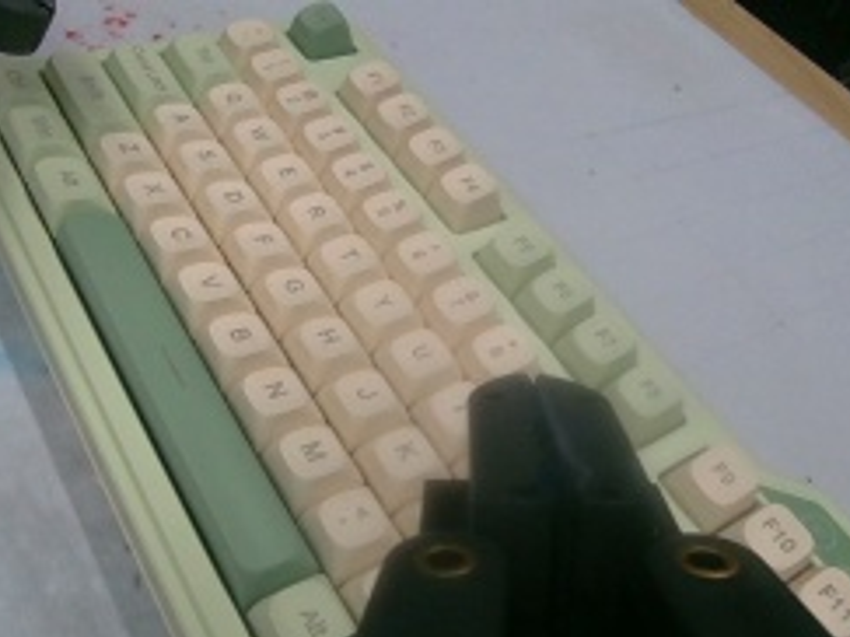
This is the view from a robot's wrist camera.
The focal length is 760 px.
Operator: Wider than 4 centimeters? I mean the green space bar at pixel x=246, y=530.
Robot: Nope
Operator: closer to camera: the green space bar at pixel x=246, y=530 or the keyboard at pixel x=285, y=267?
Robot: green space bar
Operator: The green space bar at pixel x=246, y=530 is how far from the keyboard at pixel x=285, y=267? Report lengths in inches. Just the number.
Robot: 3
